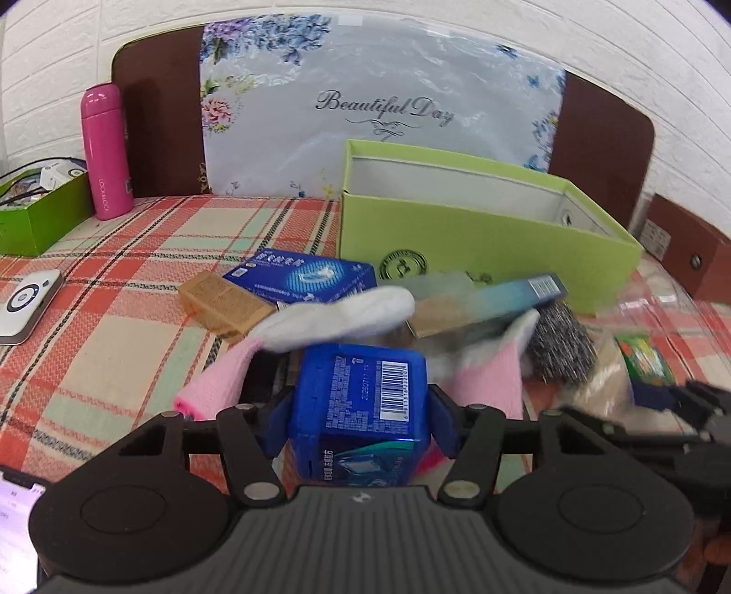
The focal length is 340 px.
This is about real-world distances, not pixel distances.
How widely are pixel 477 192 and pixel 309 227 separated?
19.3 centimetres

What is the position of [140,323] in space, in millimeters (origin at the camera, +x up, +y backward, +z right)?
(-10, -221, -168)

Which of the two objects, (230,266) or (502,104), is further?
(502,104)

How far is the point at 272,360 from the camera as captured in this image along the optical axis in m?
0.174

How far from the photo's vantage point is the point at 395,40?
1.020 ft

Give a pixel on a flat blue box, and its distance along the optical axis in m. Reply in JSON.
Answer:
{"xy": [302, 276], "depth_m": 0.227}

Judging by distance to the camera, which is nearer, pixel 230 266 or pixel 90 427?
pixel 90 427

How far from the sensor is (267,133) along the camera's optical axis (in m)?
0.383

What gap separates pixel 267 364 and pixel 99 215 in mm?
409

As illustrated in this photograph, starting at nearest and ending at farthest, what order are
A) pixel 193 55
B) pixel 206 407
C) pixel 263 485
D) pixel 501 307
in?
pixel 263 485, pixel 206 407, pixel 501 307, pixel 193 55

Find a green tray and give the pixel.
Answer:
(37,214)

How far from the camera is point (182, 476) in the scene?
5.8cm

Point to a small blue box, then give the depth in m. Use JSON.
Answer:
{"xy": [366, 402], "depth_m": 0.118}

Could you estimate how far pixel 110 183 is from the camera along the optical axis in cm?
34.7

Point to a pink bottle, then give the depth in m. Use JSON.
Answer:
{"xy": [108, 150], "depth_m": 0.322}

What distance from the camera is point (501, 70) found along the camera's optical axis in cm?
32.5

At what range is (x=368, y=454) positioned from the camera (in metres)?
0.111

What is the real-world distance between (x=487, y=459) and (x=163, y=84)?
0.522 meters

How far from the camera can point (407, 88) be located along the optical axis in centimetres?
35.0

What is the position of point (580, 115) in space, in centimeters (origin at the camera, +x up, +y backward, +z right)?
(27.5, -34.7, 31.1)

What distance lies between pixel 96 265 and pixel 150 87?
0.271 metres

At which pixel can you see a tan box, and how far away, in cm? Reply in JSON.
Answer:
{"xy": [224, 303], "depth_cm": 21.5}
